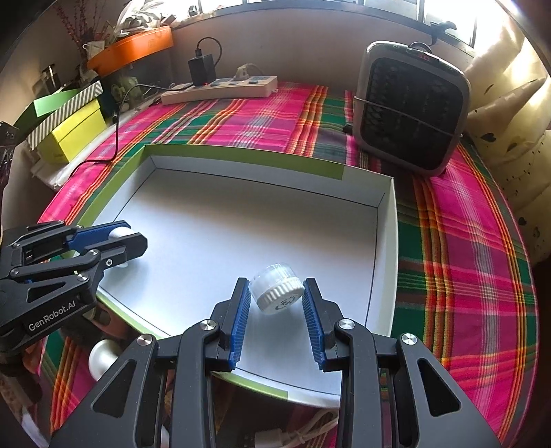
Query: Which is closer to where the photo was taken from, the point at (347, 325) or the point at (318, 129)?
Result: point at (347, 325)
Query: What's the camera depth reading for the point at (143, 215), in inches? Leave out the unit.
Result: 6.8
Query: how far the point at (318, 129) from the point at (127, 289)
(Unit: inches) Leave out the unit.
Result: 10.6
